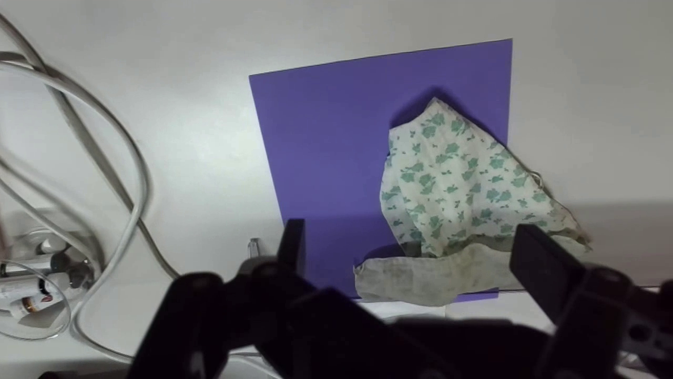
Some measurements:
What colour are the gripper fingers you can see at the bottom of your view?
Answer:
The gripper fingers are black.
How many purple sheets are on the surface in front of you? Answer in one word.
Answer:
One
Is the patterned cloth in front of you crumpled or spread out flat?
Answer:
The cloth is crumpled.
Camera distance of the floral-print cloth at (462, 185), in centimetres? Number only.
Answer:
42.0
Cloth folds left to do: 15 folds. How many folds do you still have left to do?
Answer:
15 folds
